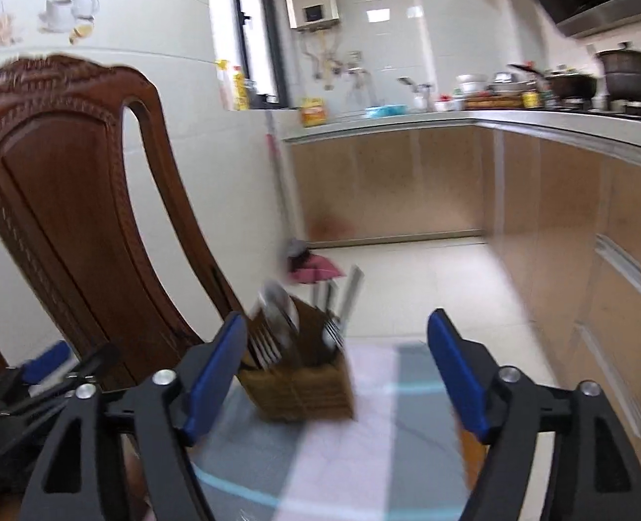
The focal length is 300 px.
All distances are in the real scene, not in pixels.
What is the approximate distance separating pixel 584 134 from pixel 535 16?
1385 mm

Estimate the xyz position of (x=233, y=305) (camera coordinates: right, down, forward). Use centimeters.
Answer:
(-14.9, 7.9, 50.6)

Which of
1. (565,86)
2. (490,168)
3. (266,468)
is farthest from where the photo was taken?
(490,168)

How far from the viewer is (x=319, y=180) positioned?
183.4cm

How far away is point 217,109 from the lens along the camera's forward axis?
1.052m

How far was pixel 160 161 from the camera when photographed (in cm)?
40.5

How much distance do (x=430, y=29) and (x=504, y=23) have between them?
0.498 metres

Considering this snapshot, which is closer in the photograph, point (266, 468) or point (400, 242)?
point (266, 468)

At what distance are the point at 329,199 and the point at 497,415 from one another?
1865 mm

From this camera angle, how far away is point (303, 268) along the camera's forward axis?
1672mm

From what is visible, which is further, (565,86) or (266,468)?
(565,86)

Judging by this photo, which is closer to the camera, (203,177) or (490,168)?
(203,177)

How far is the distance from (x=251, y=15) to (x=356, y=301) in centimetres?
192.4

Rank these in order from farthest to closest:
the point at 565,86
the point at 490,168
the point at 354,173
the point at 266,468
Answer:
1. the point at 354,173
2. the point at 490,168
3. the point at 565,86
4. the point at 266,468

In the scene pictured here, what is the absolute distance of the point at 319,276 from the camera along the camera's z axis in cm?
170.2

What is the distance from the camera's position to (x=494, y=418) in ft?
0.210

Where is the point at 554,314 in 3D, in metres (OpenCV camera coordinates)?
(0.748, 0.194, 0.758)

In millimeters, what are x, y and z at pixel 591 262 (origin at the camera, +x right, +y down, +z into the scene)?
(670, 22, 532)

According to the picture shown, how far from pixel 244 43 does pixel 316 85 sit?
28.30 inches

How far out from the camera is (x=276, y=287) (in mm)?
313

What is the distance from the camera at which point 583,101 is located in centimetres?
72.3

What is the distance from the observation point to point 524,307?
103.9 cm

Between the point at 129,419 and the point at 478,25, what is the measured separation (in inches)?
86.16
